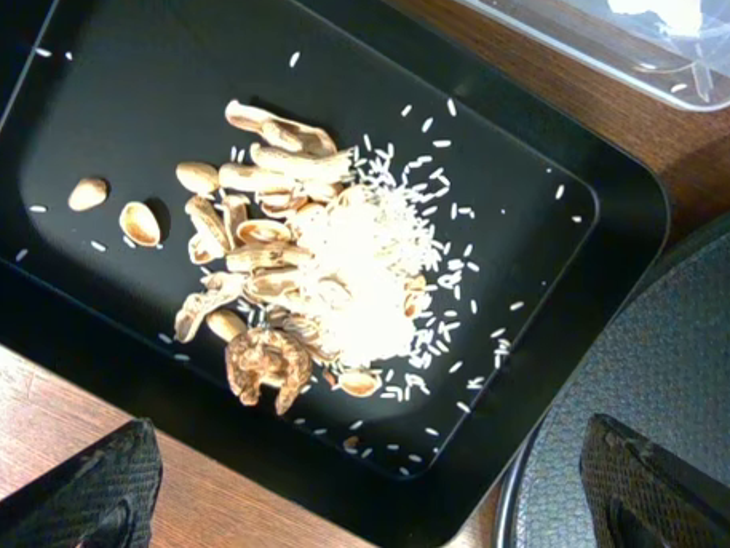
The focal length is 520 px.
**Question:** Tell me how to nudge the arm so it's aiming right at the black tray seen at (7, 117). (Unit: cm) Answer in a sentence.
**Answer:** To aim the arm at the black tray seen at (7, 117), jog it 16.3 centimeters to the left and 2.9 centimeters up.

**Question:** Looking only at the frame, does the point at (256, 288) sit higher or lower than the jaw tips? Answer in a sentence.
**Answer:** In the frame, the point at (256, 288) appears higher than the jaw tips.

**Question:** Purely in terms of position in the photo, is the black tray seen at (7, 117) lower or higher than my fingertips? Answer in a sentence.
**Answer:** The black tray seen at (7, 117) is higher in the photo.

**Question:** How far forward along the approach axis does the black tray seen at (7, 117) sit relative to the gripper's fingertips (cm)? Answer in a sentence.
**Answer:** The black tray seen at (7, 117) lies ahead of the gripper tips, along the gripper axis, by 16.2 centimeters.

